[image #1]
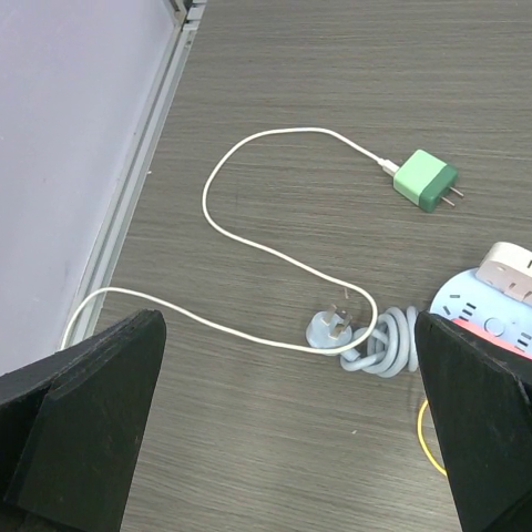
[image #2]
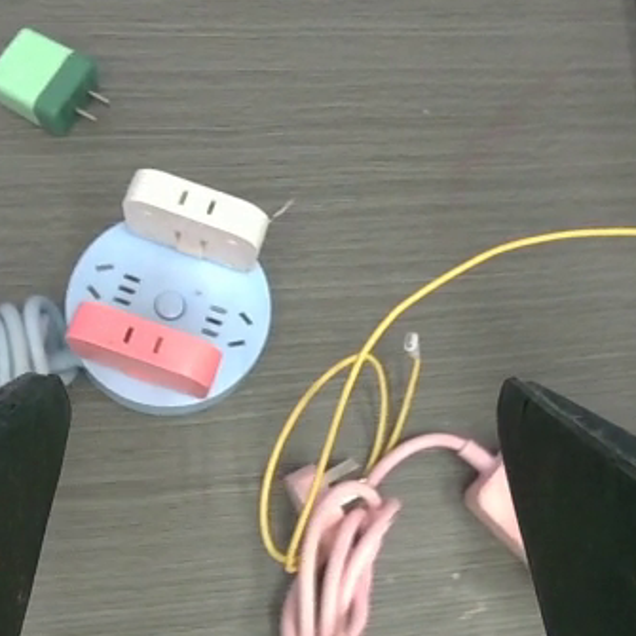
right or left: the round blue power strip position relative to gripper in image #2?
Left
